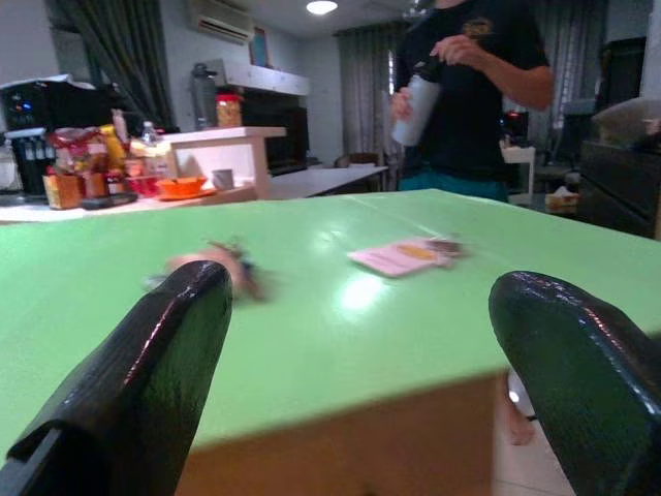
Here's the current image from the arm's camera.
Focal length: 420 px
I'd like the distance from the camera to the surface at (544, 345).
8.4 centimeters
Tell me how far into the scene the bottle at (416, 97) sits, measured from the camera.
107.0 centimeters
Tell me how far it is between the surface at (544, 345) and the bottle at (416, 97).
107.6 centimeters
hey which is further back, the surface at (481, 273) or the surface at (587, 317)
The surface at (481, 273)
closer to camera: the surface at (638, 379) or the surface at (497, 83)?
The surface at (638, 379)
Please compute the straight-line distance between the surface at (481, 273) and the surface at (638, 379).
29.3 centimeters
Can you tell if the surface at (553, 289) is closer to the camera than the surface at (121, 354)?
No
